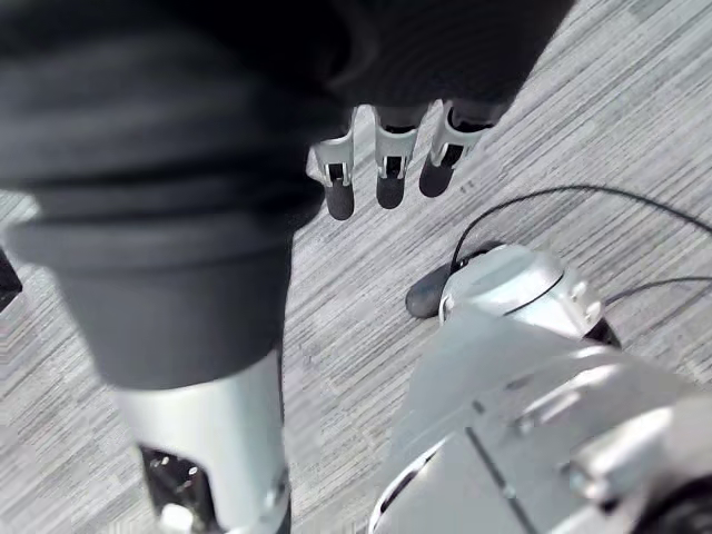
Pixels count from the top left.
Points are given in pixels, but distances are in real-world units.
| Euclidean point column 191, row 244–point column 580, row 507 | 13.5 cm |
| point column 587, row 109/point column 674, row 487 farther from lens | Point column 587, row 109 |
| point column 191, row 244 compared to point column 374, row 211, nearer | Point column 191, row 244 |
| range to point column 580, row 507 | 10.3 cm |
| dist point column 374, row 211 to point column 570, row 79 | 39.0 cm |
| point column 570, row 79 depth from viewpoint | 55.9 cm |
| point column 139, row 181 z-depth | 6.8 cm |
